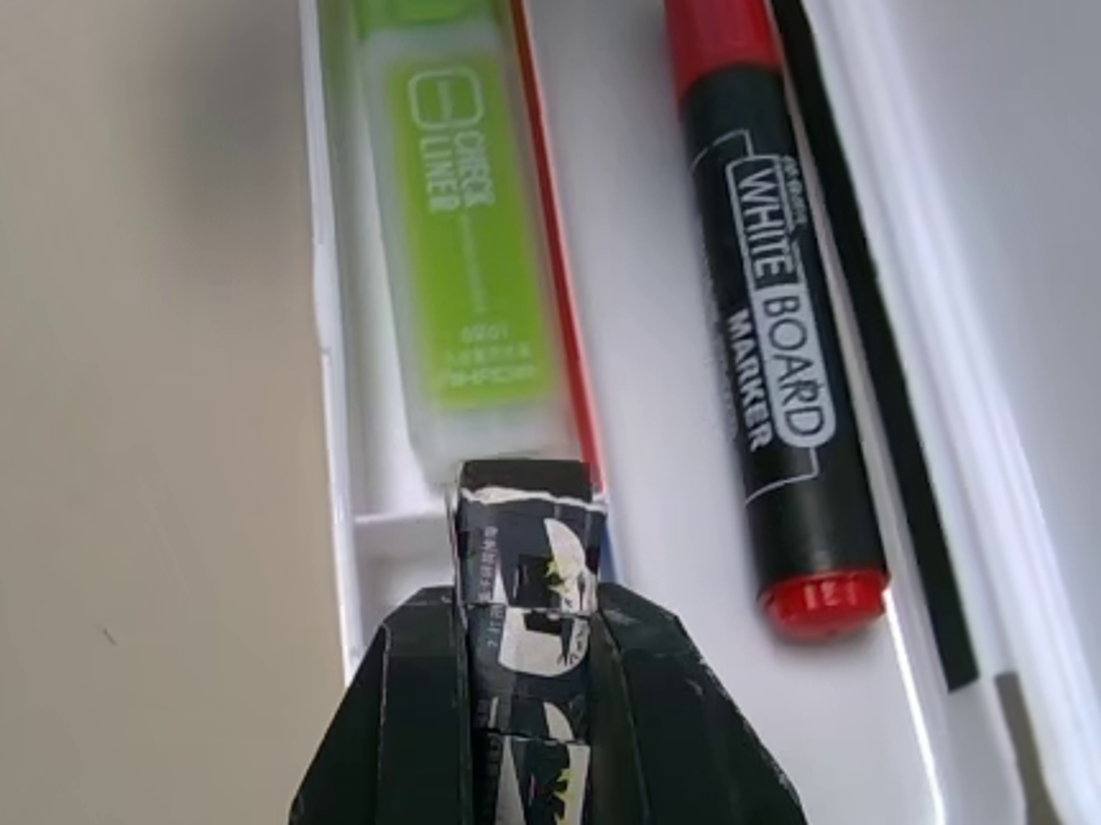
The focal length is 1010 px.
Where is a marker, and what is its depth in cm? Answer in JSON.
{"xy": [818, 550], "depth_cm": 13.7}
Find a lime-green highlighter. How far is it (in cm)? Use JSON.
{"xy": [476, 328], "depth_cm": 15.0}
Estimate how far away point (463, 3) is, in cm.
16.9
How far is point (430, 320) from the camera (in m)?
0.15
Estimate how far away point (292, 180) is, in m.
0.18
